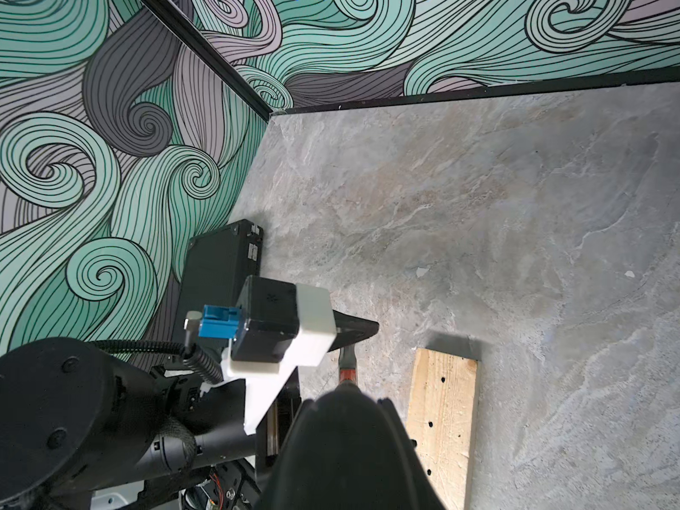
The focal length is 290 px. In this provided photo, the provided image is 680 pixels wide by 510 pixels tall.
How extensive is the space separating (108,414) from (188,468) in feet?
0.270

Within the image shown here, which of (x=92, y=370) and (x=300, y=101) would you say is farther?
(x=300, y=101)

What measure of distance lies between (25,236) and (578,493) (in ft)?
3.000

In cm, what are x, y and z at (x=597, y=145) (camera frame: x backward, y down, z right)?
(-39.6, -14.3, 36.0)

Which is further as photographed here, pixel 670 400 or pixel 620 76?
pixel 620 76

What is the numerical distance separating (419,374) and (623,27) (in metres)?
0.507

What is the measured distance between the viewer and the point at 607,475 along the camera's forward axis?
0.299 metres

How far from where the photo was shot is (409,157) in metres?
0.547

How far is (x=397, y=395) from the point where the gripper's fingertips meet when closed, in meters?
0.367

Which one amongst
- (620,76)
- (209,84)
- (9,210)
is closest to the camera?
(620,76)

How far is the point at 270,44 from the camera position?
24.68 inches

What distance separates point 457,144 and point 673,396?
1.333 feet

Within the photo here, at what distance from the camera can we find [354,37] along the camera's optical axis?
536 mm

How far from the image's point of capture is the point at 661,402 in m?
0.296

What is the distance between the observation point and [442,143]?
52.0 cm

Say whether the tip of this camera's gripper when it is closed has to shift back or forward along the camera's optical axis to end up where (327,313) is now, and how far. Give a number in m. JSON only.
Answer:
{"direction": "forward", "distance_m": 0.057}

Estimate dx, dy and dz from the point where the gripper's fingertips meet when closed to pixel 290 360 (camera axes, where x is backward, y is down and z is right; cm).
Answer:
(-6.0, 0.3, -2.8)

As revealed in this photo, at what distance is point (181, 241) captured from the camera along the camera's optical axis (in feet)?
2.484

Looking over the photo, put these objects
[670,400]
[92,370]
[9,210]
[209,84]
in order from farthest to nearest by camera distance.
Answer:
1. [209,84]
2. [9,210]
3. [670,400]
4. [92,370]

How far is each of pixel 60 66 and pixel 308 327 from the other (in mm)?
733

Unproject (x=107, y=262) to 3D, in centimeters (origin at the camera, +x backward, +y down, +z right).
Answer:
(-64.1, 1.5, -51.8)

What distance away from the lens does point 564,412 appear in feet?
1.083

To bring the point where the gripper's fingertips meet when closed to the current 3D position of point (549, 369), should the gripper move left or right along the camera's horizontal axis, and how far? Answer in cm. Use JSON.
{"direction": "right", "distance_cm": 25.4}

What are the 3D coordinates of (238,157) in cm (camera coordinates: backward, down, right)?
(-83.3, -26.4, -29.5)

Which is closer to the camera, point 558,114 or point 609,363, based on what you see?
point 609,363

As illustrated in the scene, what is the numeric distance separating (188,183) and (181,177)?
2.2cm

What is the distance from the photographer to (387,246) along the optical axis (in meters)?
0.510
